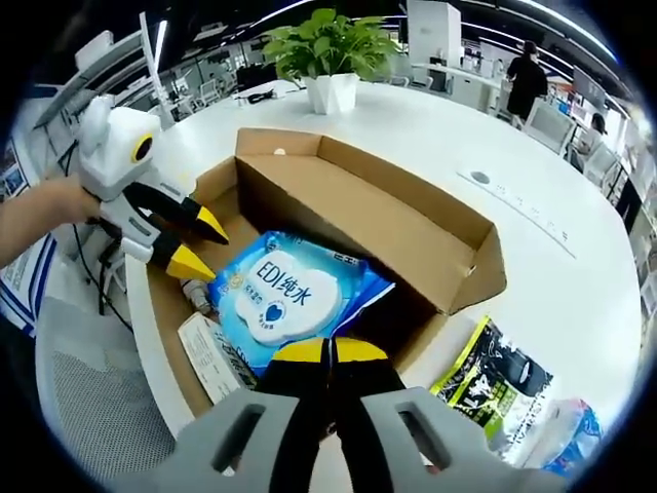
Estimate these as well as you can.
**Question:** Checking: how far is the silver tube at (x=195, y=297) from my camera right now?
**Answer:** 20.1 cm

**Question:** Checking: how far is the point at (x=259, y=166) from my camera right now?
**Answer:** 22.9 cm

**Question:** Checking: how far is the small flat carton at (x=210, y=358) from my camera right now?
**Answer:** 12.4 cm

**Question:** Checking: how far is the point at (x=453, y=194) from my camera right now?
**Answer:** 29.8 cm

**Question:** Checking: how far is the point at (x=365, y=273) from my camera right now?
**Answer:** 14.1 cm

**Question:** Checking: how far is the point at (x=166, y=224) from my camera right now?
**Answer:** 20.6 cm

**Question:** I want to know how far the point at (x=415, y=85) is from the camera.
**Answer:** 269.5 cm

